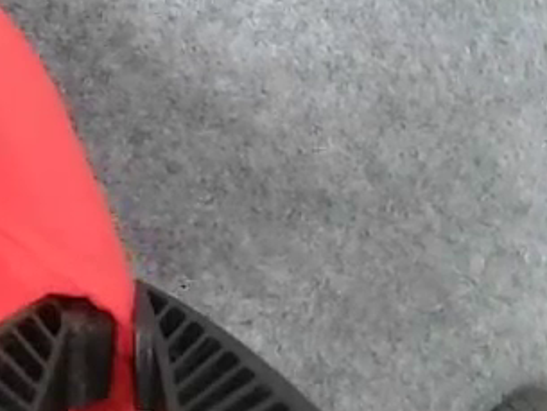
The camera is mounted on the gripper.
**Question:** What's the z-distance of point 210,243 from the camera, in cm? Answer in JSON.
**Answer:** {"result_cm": 32.0}

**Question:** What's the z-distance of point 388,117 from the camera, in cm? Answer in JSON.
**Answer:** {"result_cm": 35.2}

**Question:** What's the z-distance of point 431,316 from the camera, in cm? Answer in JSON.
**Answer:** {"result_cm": 36.0}

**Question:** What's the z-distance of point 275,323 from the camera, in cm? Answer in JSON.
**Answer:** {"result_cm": 33.0}

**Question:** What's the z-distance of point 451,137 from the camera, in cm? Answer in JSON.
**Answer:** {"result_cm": 36.5}

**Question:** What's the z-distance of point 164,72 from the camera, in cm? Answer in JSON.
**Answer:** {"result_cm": 31.3}

